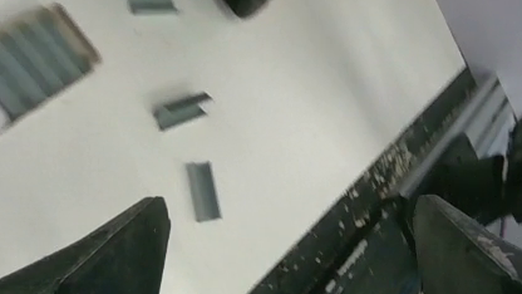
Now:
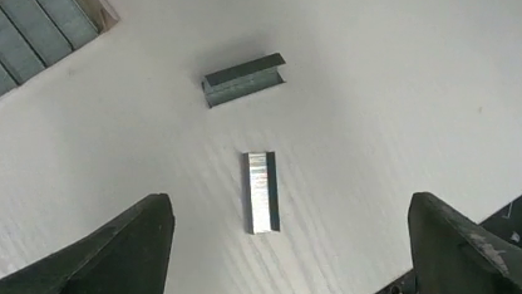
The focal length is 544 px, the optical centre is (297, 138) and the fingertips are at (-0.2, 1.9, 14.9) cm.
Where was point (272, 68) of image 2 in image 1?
[203, 103]
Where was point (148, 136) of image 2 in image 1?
[123, 150]
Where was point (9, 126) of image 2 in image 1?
[24, 140]
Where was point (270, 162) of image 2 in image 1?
[205, 171]
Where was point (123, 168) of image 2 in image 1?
[107, 175]
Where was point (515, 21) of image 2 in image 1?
[323, 81]
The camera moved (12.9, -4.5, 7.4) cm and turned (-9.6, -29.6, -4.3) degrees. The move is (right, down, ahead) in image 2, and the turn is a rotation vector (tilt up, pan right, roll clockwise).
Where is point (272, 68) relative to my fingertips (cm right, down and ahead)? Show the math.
In image 1: (203, 103)
Lens distortion: small
Without the rotation = (203, 103) rotated by (9.6, 29.6, 4.3) degrees = (502, 7)
Shift in x = 502 − 272 = 230 px
Pixels from centre = 502 − 297 = 205 px
Depth = (focal length × move right − pixels from centre × move ahead) / shift = (544 × 12.9 − 205 × 7.4) / 230 = (7017.6 − 1517) / 230 = 5500.6 / 230 = 23.9 cm
Right of the camera = (x − centre x) × depth / focal length = (272 − 297) × 23.9 / 544 = -1.1 cm
Down from the camera = (y − centre y) × depth / focal length = (68 − 138) × 23.9 / 544 = -3.1 cm
From the fingertips = (right, down, depth) − fingertips = (-1.1, -3.1, 23.9) − (-0.2, 1.9, 14.9) = (-0.9, -5.0, 9.0) cm
If I closed now, would that point be between the fingertips? no
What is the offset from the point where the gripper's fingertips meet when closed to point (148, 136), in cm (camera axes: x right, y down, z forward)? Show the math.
In image 1: (123, 150)
Lens distortion: small
Without the rotation = (123, 150) rotated by (9.6, 29.6, 4.3) degrees = (414, 55)
Shift in x = 414 − 148 = 266 px
Pixels from centre = 414 − 297 = 117 px
Depth = (focal length × move right − pixels from centre × move ahead) / shift = (544 × 12.9 − 117 × 7.4) / 266 = (7017.6 − 865.8) / 266 = 6151.8 / 266 = 23.1 cm
Right of the camera = (x − centre x) × depth / focal length = (148 − 297) × 23.1 / 544 = -6.3 cm
Down from the camera = (y − centre y) × depth / focal length = (136 − 138) × 23.1 / 544 = -0.1 cm
From the fingertips = (right, down, depth) − fingertips = (-6.3, -0.1, 23.1) − (-0.2, 1.9, 14.9) = (-6.1, -2.0, 8.2) cm
If I closed now, would that point be between the fingertips? no
